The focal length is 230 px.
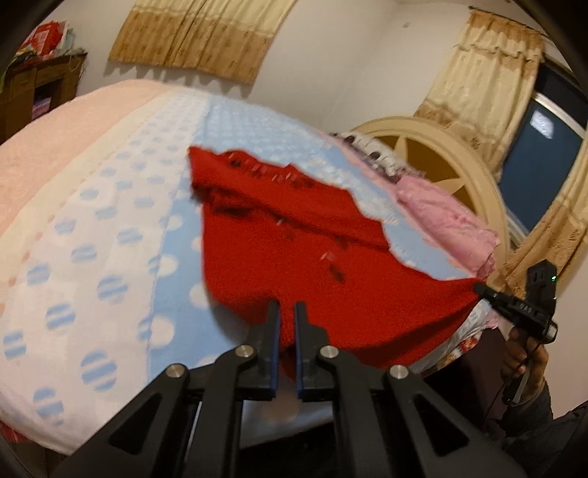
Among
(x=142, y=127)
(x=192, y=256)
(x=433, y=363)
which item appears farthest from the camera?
(x=142, y=127)

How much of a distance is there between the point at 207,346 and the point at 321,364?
10.2 centimetres

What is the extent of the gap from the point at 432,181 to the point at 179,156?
1282 mm

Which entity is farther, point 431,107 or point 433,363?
point 431,107

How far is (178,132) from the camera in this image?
413 mm

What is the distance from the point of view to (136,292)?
0.147 metres

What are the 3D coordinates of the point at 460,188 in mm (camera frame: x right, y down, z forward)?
(919, -335, 905)

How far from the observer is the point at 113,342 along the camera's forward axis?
10.9 cm

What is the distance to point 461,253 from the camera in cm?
61.9

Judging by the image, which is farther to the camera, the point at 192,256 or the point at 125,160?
the point at 125,160

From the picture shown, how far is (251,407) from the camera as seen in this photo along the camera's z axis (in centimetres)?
12.9

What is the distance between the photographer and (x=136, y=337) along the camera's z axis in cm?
12.2

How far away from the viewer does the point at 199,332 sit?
15.0 centimetres

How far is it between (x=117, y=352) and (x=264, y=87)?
6.982ft

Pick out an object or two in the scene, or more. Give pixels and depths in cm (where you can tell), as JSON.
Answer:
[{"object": "bed", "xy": [92, 257]}, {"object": "red knitted sweater", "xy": [294, 250], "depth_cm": 26.7}]

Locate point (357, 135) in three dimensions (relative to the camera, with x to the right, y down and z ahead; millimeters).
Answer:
(442, -730, 1238)

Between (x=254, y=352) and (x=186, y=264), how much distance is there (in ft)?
0.470

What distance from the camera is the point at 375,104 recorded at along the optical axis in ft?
4.762
